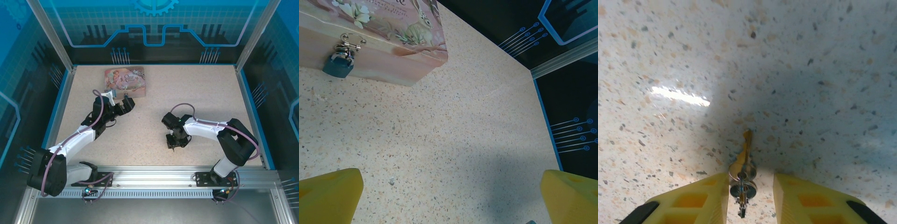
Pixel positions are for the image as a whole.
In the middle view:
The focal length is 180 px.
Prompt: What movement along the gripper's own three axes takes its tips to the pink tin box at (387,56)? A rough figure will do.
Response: Left 7 centimetres; up 3 centimetres; forward 15 centimetres.

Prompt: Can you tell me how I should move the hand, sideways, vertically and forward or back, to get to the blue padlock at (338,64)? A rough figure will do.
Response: Left 12 centimetres; up 3 centimetres; forward 13 centimetres.

